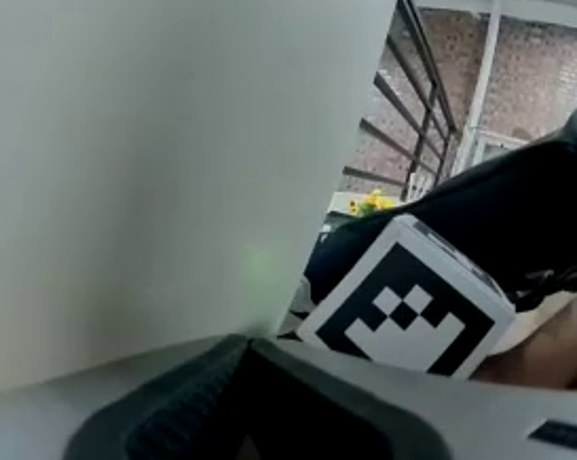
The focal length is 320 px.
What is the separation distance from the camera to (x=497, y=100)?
11.997 ft

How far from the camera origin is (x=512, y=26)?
3.40 metres

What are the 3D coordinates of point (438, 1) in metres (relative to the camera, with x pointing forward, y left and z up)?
(3.627, -2.222, 3.105)

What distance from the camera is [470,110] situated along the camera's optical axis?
374.4 cm

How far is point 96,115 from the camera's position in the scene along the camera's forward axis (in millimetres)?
89

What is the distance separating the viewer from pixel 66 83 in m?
0.08

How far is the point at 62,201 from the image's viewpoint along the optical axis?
9.5 centimetres

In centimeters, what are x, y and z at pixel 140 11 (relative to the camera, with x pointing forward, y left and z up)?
(8.2, 4.7, 7.1)

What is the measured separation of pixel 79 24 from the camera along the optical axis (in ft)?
0.26

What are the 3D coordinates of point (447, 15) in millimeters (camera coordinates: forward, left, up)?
(3694, -2334, 2902)

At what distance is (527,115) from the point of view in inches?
138.94

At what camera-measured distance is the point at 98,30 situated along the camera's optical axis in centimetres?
8.0
